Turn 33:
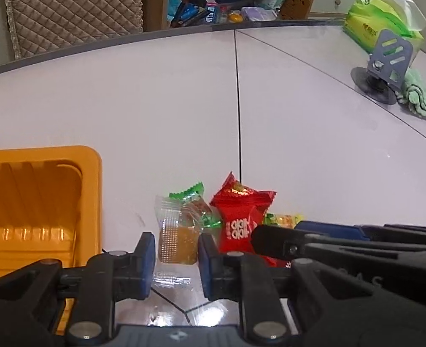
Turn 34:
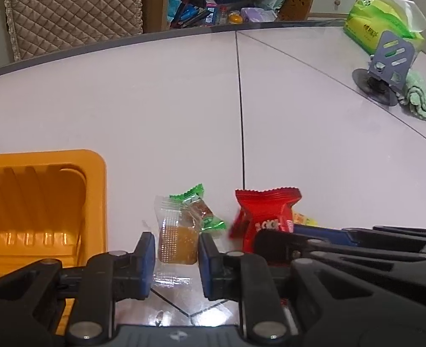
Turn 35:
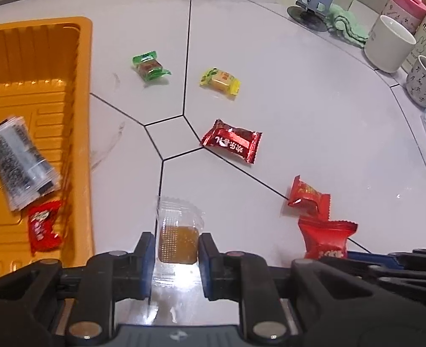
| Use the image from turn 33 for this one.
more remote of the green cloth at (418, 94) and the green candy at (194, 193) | green cloth |
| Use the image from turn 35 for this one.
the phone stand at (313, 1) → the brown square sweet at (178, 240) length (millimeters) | 527 |
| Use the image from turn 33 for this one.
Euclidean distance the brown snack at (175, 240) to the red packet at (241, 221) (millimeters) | 88 |
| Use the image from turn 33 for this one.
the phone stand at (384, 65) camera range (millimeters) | 390 |
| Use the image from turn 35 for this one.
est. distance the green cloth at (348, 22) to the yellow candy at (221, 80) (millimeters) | 354 |
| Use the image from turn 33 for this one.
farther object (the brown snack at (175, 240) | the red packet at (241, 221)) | red packet |
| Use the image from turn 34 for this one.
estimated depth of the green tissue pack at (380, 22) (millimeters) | 472 |
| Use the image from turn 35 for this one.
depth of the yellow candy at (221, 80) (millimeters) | 353 |
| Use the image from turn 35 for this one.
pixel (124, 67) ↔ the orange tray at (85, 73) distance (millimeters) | 117 |
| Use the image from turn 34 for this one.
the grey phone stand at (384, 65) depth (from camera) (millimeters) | 390 |
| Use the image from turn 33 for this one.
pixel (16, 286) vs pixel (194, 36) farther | pixel (194, 36) |
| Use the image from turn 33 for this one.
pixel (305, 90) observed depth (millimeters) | 395 |
